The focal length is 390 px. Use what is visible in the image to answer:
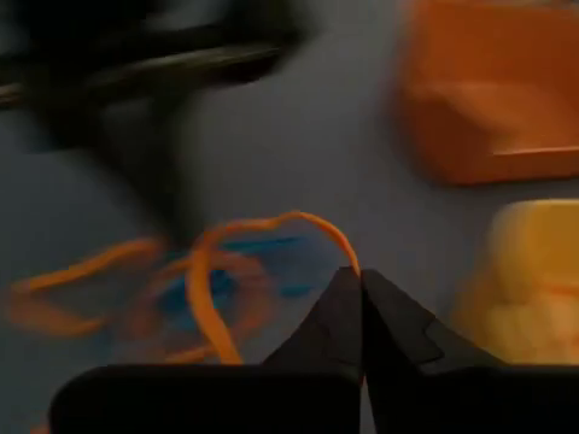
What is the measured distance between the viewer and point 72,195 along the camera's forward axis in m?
0.247

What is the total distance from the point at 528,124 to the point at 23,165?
0.405 m

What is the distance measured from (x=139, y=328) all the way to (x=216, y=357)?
0.139 ft

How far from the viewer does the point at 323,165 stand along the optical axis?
288mm

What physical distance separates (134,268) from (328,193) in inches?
5.20

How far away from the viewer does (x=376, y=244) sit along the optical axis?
0.257 m

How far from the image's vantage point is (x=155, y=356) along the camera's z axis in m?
0.201

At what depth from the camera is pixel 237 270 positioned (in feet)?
0.750

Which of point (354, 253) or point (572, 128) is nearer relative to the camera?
point (354, 253)

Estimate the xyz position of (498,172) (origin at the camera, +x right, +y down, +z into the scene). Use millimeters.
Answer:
(157, -33, 280)

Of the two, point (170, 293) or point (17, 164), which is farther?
point (17, 164)

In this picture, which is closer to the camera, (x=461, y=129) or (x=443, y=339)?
(x=443, y=339)

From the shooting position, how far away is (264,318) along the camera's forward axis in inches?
8.68

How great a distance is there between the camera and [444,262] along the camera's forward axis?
257 mm

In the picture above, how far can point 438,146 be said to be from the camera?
27.0cm

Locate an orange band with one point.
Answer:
[199,288]

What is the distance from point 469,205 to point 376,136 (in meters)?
0.091

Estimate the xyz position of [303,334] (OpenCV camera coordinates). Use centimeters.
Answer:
(0.3, 2.0, 6.8)
